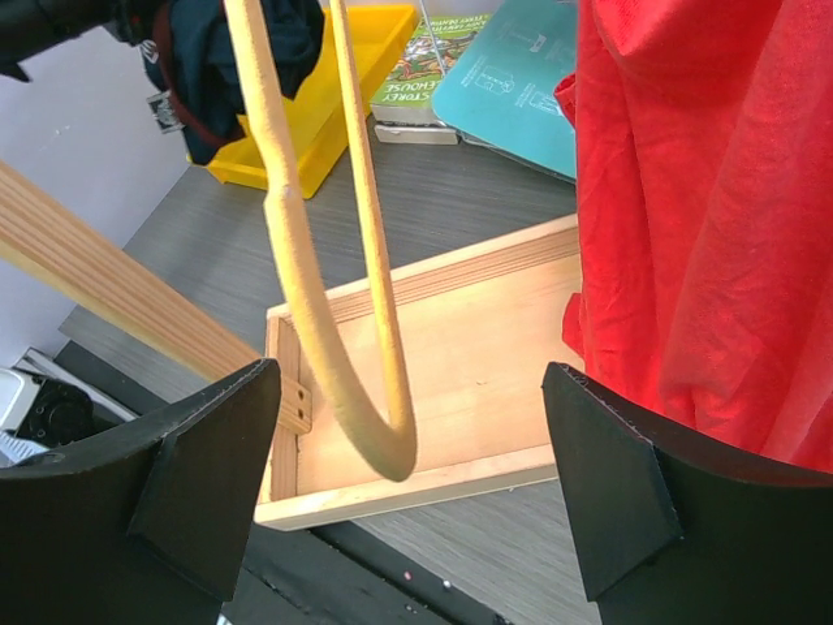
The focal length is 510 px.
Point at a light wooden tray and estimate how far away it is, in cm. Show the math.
Pixel: (482, 306)
Edges: (395, 269), (441, 500)
Span in pixels = √((441 - 395)² + (500 - 269)²) = 236 px
True span ≈ 24.0 cm
Distance from the camera = focal length × true span / span in pixels = 510 × 24.0 / 236 = 51.9 cm
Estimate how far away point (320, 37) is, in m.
0.555
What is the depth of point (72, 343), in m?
0.775
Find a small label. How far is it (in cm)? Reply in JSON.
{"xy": [165, 117], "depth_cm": 55.6}
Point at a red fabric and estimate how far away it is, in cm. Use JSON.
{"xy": [698, 100], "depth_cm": 21.9}
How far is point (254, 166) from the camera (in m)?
0.822
